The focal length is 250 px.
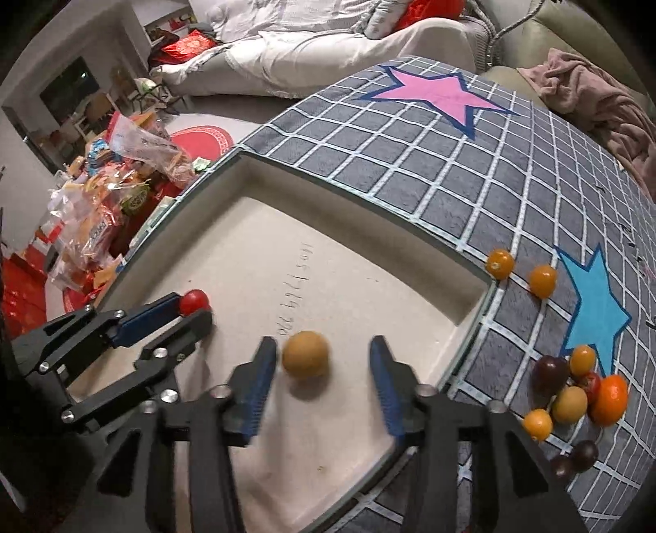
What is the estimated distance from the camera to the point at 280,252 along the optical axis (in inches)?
6.77

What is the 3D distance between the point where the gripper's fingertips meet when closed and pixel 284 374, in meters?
0.03

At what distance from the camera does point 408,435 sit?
6.3 centimetres

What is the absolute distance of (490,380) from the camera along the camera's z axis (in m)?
0.12

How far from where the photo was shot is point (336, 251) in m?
0.17

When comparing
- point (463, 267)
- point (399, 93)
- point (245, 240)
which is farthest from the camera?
point (399, 93)

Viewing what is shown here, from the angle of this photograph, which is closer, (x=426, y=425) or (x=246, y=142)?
(x=426, y=425)

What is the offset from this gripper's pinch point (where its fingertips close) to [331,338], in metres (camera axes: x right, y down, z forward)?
(0.004, -0.003, 0.013)

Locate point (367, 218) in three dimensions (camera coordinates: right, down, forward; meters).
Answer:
(0.028, -0.037, 0.149)

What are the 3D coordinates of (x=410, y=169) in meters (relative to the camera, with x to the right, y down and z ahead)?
(0.076, -0.095, 0.192)

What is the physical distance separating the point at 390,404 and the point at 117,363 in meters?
0.21

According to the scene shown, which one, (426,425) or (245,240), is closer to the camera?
(426,425)

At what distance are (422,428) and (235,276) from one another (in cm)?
14.8

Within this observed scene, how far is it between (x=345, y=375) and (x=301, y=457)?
0.06m

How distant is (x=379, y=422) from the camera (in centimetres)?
11.8

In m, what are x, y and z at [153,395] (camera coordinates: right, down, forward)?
(-0.073, 0.050, 0.083)

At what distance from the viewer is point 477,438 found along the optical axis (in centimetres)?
6.2

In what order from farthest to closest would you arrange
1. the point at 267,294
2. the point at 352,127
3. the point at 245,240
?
the point at 352,127
the point at 245,240
the point at 267,294

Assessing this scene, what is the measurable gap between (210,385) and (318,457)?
8.0 centimetres

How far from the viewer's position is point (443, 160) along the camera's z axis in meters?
0.19

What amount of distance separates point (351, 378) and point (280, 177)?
0.484 feet

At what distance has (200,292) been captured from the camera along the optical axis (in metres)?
0.15

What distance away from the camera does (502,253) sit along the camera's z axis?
13.2cm

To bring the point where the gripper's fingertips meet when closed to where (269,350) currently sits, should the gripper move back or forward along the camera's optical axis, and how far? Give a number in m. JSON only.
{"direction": "back", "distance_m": 0.019}

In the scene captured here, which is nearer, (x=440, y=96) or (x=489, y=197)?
(x=489, y=197)

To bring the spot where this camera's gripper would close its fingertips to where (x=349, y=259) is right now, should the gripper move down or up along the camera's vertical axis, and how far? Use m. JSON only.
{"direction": "up", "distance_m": 0.050}

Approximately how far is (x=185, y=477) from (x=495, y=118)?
0.48 m
